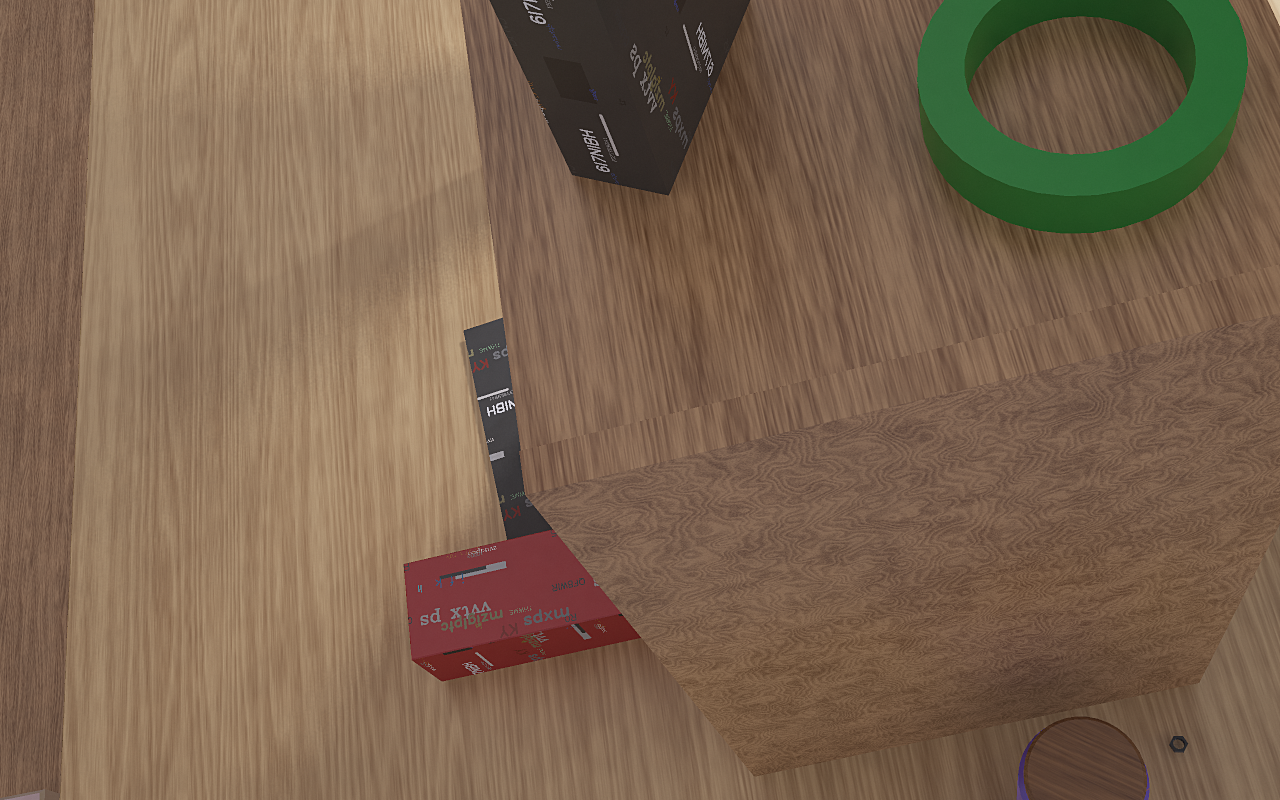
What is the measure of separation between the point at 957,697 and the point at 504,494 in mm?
381

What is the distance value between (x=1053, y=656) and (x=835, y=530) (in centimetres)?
29.3

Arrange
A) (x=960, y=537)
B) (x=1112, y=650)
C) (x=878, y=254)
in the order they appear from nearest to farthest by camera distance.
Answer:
(x=878, y=254) → (x=960, y=537) → (x=1112, y=650)

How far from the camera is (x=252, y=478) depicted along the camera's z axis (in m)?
1.152

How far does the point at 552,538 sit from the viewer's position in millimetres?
1005

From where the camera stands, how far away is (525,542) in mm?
1008

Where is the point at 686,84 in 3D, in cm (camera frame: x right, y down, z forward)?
(1.7, -11.5, 52.6)

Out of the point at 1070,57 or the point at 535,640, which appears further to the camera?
the point at 535,640

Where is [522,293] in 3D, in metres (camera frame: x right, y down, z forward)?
(-0.043, -0.039, 0.535)

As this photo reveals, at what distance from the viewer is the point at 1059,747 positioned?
79.3 centimetres

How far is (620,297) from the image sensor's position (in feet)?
1.722

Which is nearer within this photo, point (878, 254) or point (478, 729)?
point (878, 254)

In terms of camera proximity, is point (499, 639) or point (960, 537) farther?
point (499, 639)

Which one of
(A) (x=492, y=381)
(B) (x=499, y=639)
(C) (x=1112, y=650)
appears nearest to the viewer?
(C) (x=1112, y=650)

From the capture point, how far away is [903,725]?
904 millimetres

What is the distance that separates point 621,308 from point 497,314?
653 mm

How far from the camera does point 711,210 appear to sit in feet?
1.744

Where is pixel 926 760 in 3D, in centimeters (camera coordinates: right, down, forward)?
(18.8, 23.6, 94.8)

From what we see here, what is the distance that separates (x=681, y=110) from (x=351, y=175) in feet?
2.565

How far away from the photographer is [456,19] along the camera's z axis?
1.306 metres

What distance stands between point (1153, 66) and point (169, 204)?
0.982m

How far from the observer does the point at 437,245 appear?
1207 mm

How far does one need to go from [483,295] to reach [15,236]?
4.799 feet
